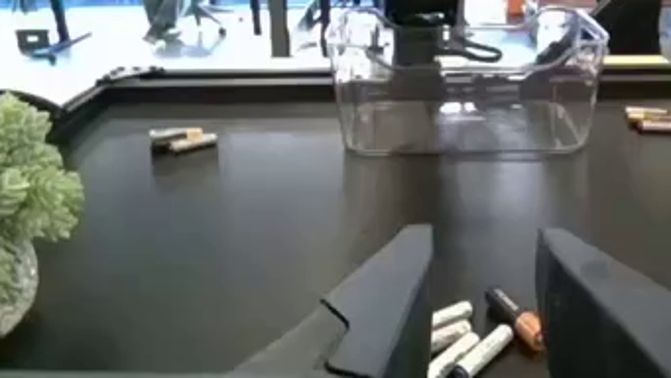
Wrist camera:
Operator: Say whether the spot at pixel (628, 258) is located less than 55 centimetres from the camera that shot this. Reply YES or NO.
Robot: YES
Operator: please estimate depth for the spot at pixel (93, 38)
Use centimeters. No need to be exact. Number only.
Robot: 341
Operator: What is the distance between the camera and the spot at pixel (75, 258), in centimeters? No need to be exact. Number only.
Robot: 42
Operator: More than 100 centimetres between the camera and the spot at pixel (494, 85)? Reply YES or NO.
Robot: NO
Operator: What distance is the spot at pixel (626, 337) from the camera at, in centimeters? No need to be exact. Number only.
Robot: 7
